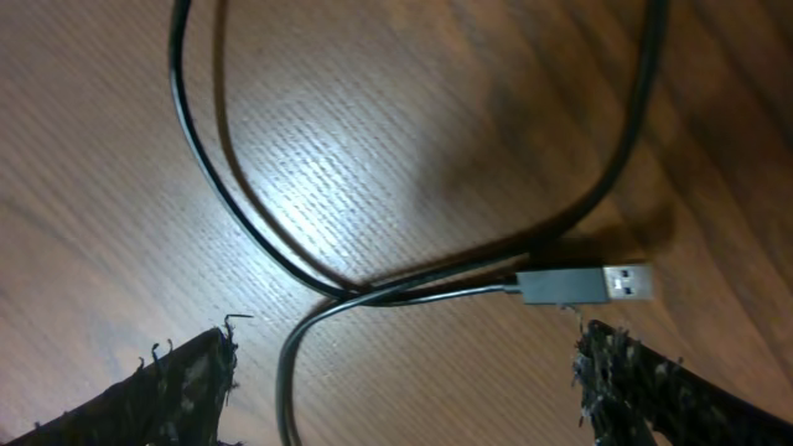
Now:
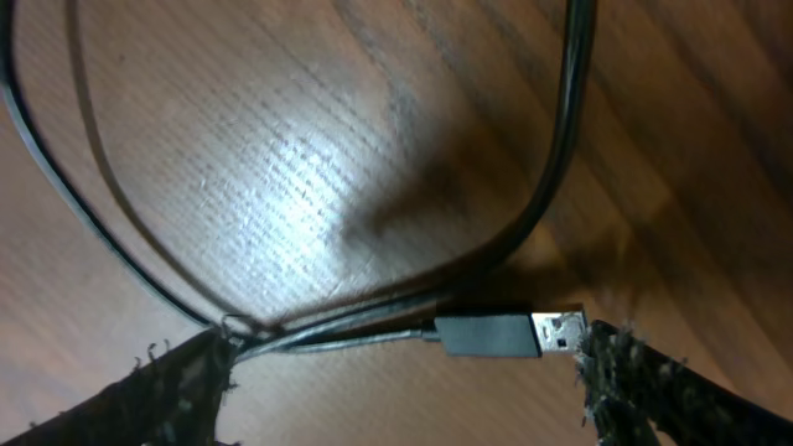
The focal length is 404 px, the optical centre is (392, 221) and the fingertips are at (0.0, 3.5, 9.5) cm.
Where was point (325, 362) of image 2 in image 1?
[407, 316]
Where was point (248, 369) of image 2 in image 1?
[332, 325]
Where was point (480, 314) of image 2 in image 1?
[557, 268]
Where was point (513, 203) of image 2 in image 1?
[586, 178]
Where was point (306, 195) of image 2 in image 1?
[406, 169]
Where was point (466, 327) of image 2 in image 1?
[544, 280]
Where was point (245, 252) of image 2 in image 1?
[346, 218]
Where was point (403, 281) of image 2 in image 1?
[486, 243]
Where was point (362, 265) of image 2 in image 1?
[450, 230]
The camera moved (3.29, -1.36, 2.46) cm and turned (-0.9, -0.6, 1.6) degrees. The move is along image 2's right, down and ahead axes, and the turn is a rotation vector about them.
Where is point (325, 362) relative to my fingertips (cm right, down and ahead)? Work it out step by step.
In image 1: (407, 316)
Lens distortion: small
Without the rotation = (407, 316) rotated by (0.9, 0.6, -1.6) degrees = (414, 309)
Parallax in x = 414 − 325 = 89 px
Pixels from centre = 414 − 392 = 22 px
Depth = (focal length × move right − pixels from centre × move ahead) ÷ parallax = (404 × 3.29 − 22 × 2.46) ÷ 89 = (1329.16 − 54.12) ÷ 89 = 1275.04 ÷ 89 = 14.3 cm
Right of the camera = (x − centre x) × depth ÷ focal length = (325 − 392) × 14.3 ÷ 404 = -2.4 cm
Down from the camera = (y − centre y) × depth ÷ focal length = (362 − 221) × 14.3 ÷ 404 = 5.0 cm
Offset = (right, down, depth) − fingertips = (-2.4, 5.0, 14.3) − (0.0, 3.5, 9.5) = (-2.4, 1.5, 4.8) cm
Would closing now pinch that exact spot? no
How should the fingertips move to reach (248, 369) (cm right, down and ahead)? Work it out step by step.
In image 1: (332, 325)
Lens distortion: small
Without the rotation = (332, 325) rotated by (0.9, 0.6, -1.6) degrees = (339, 320)
Parallax in x = 339 − 248 = 91 px
Pixels from centre = 339 − 392 = -53 px
Depth = (focal length × move right − pixels from centre × move ahead) ÷ parallax = (404 × 3.29 − (-53) × 2.46) ÷ 91 = (1329.16 − (-130.38)) ÷ 91 = 1459.54 ÷ 91 = 16.0 cm
Right of the camera = (x − centre x) × depth ÷ focal length = (248 − 392) × 16.0 ÷ 404 = -5.7 cm
Down from the camera = (y − centre y) × depth ÷ focal length = (369 − 221) × 16.0 ÷ 404 = 5.9 cm
Offset = (right, down, depth) − fingertips = (-5.7, 5.9, 16.0) − (0.0, 3.5, 9.5) = (-5.7, 2.4, 6.5) cm
Would closing now pinch that exact spot? no
